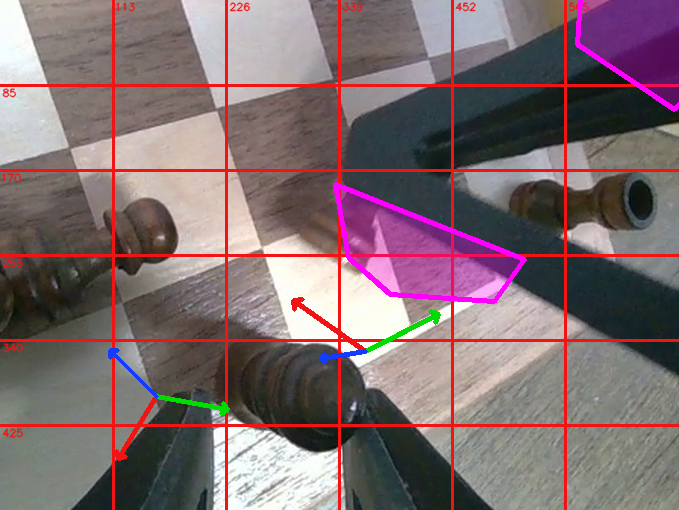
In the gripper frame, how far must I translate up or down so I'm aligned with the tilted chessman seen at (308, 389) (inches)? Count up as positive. 0.5
